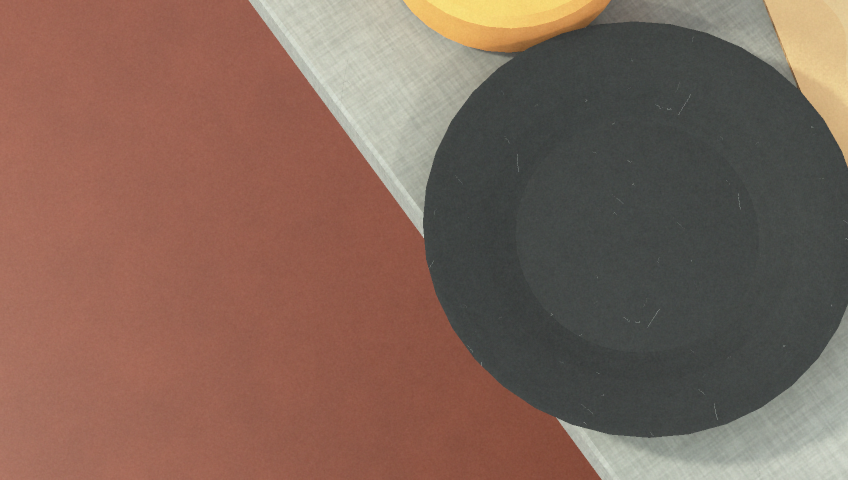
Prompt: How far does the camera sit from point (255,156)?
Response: about 5.6 feet

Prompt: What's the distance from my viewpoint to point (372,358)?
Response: about 5.4 feet

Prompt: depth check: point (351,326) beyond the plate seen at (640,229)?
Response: yes

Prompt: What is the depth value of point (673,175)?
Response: about 2.7 feet

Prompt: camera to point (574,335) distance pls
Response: about 2.6 feet

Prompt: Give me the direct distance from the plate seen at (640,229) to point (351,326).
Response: about 2.8 feet

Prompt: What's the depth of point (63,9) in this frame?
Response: about 5.8 feet

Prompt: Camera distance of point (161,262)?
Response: about 5.5 feet

